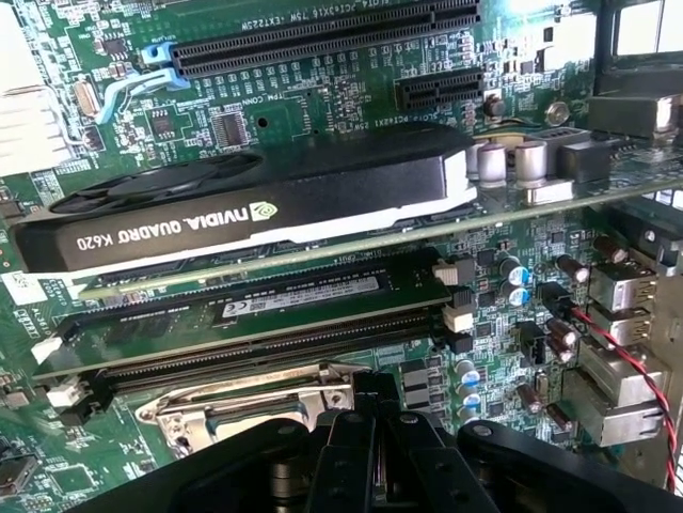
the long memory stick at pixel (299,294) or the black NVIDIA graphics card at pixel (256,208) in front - The black NVIDIA graphics card.
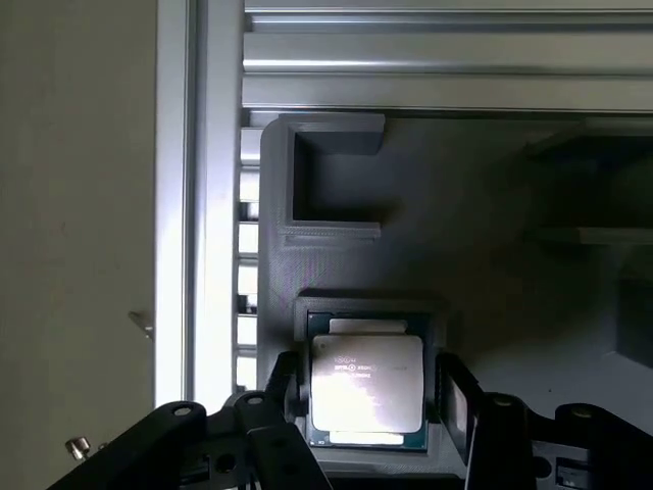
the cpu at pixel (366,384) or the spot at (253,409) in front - The spot at (253,409).
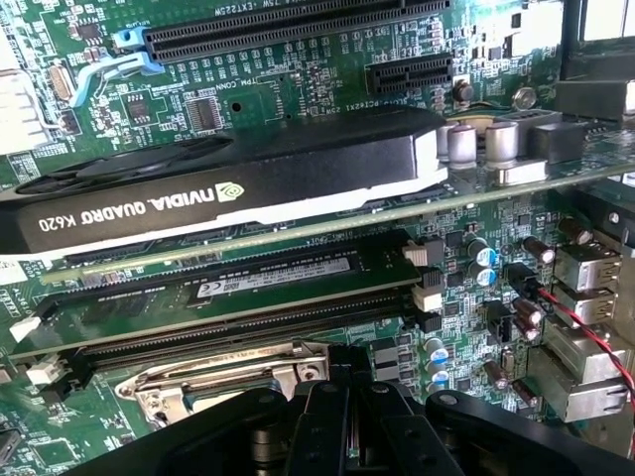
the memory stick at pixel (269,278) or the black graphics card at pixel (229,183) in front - The black graphics card.
